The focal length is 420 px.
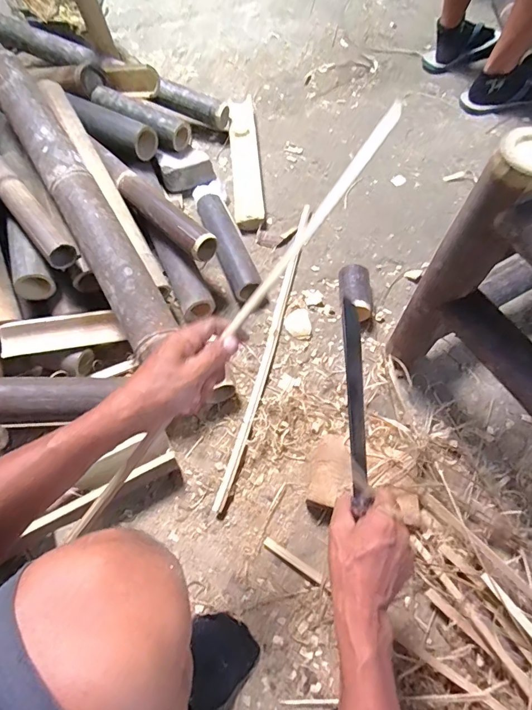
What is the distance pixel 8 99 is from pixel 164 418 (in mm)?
768

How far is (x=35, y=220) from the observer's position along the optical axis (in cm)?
73.1

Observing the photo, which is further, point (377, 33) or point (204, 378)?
point (377, 33)

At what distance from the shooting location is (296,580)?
0.636m

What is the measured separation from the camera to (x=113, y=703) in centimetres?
17.9

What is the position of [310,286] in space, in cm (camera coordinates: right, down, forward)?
(9.3, -14.4, 88.1)

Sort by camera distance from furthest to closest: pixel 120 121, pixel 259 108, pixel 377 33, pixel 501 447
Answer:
pixel 377 33, pixel 259 108, pixel 120 121, pixel 501 447

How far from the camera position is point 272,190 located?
100.0 centimetres

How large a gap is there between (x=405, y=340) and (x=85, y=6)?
3.592ft

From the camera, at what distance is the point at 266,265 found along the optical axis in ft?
3.007

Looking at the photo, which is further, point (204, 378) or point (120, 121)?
point (120, 121)

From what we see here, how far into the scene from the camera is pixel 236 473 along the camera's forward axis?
69.9 cm

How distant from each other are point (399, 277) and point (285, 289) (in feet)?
0.787

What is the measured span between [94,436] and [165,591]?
17.6 centimetres

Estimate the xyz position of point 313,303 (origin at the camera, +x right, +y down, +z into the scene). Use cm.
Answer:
(9.7, -10.4, 85.7)

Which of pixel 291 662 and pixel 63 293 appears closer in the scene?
pixel 291 662

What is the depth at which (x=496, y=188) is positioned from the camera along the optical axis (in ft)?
1.379

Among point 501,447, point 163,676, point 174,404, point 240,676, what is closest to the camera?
point 163,676

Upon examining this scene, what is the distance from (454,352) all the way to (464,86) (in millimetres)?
833

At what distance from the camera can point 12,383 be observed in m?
0.674

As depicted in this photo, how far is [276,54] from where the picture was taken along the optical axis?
4.083ft

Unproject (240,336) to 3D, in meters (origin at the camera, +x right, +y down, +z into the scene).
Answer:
(-0.028, -0.020, 0.458)

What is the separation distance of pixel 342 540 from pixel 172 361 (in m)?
0.251
